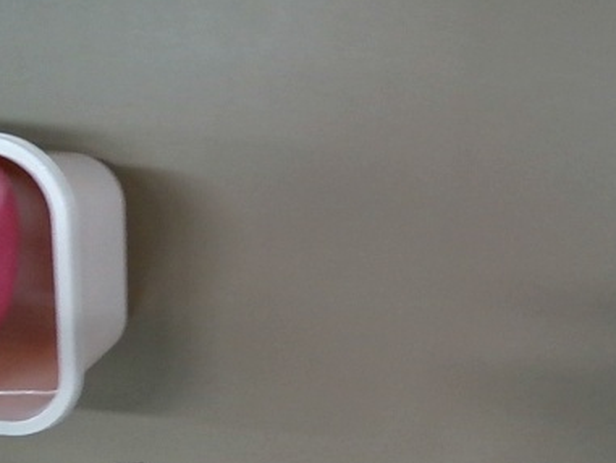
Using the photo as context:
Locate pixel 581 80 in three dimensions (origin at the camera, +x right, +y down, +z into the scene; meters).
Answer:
(0.234, -0.130, 0.518)

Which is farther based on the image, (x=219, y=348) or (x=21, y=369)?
(x=219, y=348)

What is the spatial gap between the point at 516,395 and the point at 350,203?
0.243m

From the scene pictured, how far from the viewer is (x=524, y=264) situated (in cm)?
55.3

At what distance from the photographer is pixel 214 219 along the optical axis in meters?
0.604

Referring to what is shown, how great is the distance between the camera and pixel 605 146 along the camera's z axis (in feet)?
1.714

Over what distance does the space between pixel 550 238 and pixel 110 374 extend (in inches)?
17.85

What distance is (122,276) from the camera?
601 mm

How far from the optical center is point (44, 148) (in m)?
0.624

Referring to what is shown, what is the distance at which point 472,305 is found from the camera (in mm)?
569

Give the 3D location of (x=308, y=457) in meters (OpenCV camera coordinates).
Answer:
(0.000, 0.229, 0.628)

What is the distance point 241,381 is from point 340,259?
0.161m

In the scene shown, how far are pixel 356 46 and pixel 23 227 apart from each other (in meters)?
0.331

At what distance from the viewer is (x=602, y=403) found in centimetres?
55.9

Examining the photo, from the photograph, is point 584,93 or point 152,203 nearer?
point 584,93

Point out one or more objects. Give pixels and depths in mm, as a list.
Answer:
- box [86,272]: 510 mm

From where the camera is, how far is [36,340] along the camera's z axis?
0.590 m
